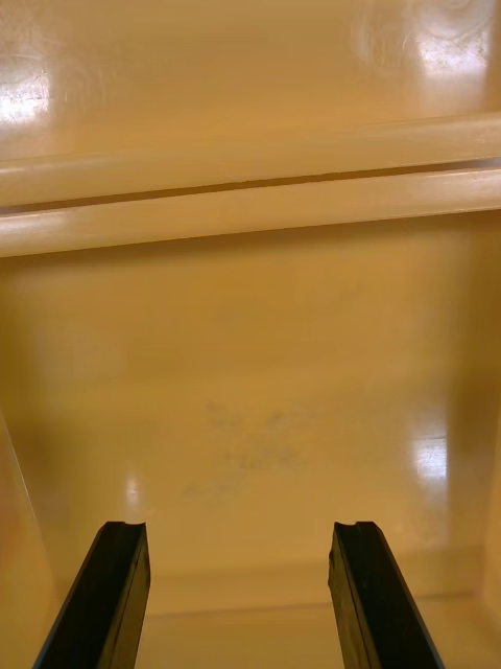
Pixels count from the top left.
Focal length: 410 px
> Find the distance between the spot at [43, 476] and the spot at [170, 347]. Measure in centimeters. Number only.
12.1
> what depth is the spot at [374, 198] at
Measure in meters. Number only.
0.147
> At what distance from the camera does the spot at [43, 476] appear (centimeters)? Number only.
25.7
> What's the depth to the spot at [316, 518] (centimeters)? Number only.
27.1
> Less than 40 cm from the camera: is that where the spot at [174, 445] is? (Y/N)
Y
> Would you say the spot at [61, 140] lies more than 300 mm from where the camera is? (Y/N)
N
